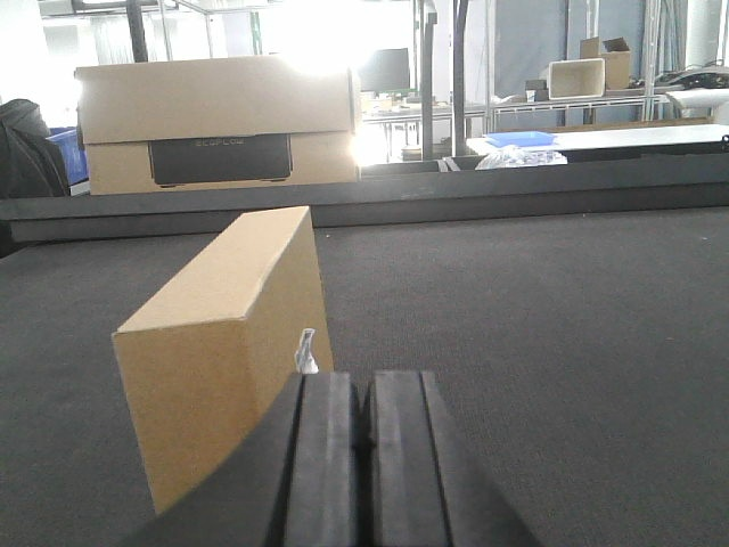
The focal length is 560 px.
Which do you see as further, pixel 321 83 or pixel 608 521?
pixel 321 83

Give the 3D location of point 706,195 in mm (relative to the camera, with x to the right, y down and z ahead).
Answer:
(580, -88, 940)

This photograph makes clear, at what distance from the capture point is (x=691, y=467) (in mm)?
346

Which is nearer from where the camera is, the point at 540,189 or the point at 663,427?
the point at 663,427

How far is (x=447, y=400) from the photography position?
43.6cm

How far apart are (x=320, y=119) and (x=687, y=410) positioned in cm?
71.8

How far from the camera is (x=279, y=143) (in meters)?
0.984

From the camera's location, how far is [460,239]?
2.781 feet

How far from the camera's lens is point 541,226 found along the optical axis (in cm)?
88.6

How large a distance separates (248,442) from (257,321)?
15.0cm

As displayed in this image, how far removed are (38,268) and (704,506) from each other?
88.5cm

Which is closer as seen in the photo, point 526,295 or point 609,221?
point 526,295

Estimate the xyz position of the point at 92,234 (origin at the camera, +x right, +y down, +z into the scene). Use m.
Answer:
(-0.459, -0.026, 1.007)

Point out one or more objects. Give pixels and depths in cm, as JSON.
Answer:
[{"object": "tan carton", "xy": [114, 169], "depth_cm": 100.9}, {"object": "package", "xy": [195, 400], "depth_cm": 22.5}]

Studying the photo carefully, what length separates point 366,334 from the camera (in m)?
0.561

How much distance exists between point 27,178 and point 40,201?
332 mm

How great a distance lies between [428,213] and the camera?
96.9 centimetres

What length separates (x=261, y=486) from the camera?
0.251ft
